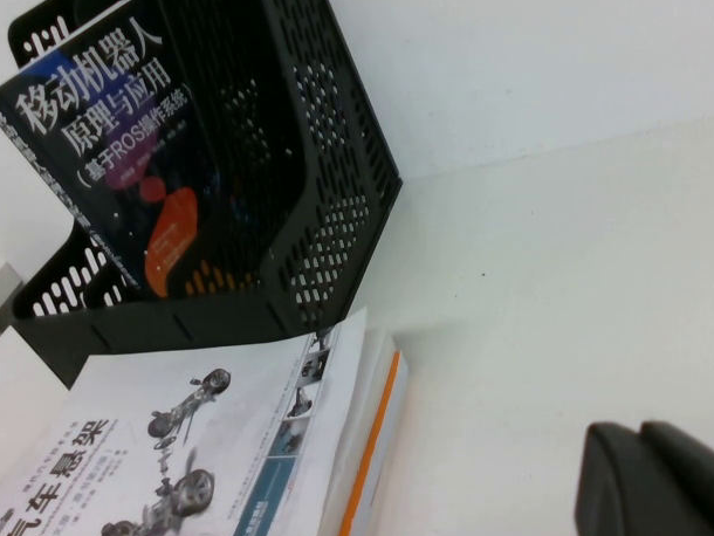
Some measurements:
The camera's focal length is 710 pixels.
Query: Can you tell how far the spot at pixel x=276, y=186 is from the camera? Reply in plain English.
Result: The spot at pixel x=276, y=186 sits 659 millimeters from the camera.
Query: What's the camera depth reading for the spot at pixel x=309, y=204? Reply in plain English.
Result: The z-distance from the camera to the spot at pixel x=309, y=204 is 532 millimeters.
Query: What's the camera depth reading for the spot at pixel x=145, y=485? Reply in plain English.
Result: In camera coordinates, the spot at pixel x=145, y=485 has a depth of 430 millimeters.
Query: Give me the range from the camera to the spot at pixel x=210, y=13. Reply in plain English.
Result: Relative to the camera, the spot at pixel x=210, y=13 sits at a depth of 592 millimeters.
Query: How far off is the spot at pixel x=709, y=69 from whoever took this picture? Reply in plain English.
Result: The spot at pixel x=709, y=69 lies at roughly 555 millimeters from the camera.
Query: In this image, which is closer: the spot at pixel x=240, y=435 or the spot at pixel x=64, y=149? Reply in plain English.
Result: Looking at the spot at pixel x=240, y=435 and the spot at pixel x=64, y=149, the camera sits closer to the spot at pixel x=240, y=435.
